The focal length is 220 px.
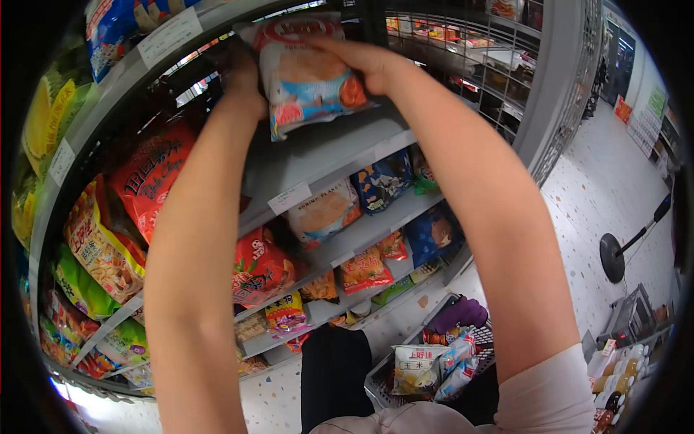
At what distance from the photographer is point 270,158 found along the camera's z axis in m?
0.31

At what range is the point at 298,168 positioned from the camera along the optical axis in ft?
0.96

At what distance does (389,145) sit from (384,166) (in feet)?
0.45

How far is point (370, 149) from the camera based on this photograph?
282 millimetres

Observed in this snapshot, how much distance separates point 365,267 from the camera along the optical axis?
1.946 feet

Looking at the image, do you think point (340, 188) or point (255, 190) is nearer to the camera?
point (255, 190)

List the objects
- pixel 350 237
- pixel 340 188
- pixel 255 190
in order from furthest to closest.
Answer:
pixel 350 237 > pixel 340 188 > pixel 255 190

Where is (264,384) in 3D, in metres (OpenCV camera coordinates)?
(-0.405, 0.780, 0.756)

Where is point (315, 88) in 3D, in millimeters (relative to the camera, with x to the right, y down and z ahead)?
(-40, -145, 220)

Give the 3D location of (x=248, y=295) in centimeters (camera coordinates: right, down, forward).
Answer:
(-15.9, 12.1, 30.4)

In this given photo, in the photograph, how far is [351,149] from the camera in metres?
0.29

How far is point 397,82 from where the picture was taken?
211 mm

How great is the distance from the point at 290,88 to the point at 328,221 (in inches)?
10.26

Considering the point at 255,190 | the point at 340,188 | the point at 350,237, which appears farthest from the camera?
the point at 350,237

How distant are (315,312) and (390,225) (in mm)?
351

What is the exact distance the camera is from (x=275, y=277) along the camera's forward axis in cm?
32.7

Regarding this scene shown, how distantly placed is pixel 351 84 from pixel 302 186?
0.14 meters

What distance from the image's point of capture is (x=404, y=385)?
538 millimetres

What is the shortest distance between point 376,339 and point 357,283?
0.40m

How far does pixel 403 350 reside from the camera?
57.7 cm

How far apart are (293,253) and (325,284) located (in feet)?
0.61
